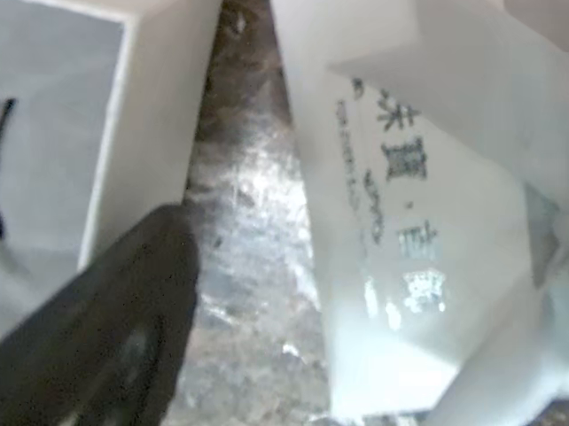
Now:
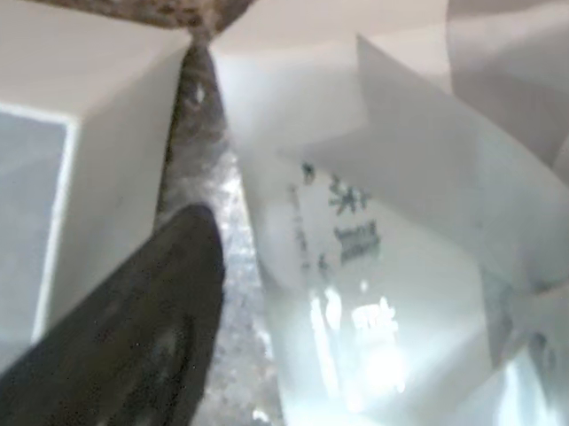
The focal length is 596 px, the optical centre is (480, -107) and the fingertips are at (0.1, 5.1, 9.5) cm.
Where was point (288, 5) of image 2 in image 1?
out of view
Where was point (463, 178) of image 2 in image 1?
[512, 94]
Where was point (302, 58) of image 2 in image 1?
out of view
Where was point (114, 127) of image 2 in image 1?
[163, 43]
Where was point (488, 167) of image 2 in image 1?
[538, 82]
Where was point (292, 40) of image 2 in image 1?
out of view
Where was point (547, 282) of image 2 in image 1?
out of view
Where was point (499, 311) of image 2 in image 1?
[544, 230]
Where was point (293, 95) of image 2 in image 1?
[345, 8]
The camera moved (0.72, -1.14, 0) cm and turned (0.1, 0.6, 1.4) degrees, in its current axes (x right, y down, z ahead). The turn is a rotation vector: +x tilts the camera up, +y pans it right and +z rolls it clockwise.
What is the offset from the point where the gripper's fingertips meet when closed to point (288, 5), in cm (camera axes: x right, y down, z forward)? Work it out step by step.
Same point in image 1: out of view, so can't triangulate
Estimated depth ~ 10.6 cm
Right of the camera = (x - centre x) * depth / focal length = (288 - 480) * 10.6 / 596 = -3.4 cm
Down from the camera = (y - centre y) * depth / focal length = (5 - (-107)) * 10.6 / 596 = 2.0 cm
From the fingertips = (right, down, depth) - fingertips = (-3.4, 2.0, 10.6) - (0.1, 5.1, 9.5) = (-3.5, -3.1, 1.1) cm
Is that point where the fingertips would close? no
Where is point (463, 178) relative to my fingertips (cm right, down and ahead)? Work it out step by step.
Same point in image 1: (512, 94)
Lens distortion: small
With the camera's turn undone = (512, 94) rotated by (-0.1, -0.6, -1.4) degrees = (511, 94)
Parallax in y = 94 - 178 = -84 px
Pixels from centre = 94 - (-107) = 201 px
Depth = (focal length * move down - pixels from centre * move ahead) / parallax = (596 * (-1.14) - 201 * 0) / (-84) = (-679.44 - 0) / (-84) = -679.44 / (-84) = 8.1 cm
Right of the camera ~ -0.2 cm
Down from the camera ~ 3.6 cm
From the fingertips = (right, down, depth) - fingertips = (-0.2, 3.6, 8.1) - (0.1, 5.1, 9.5) = (-0.3, -1.5, -1.4) cm
Is that point where the fingertips would close? no
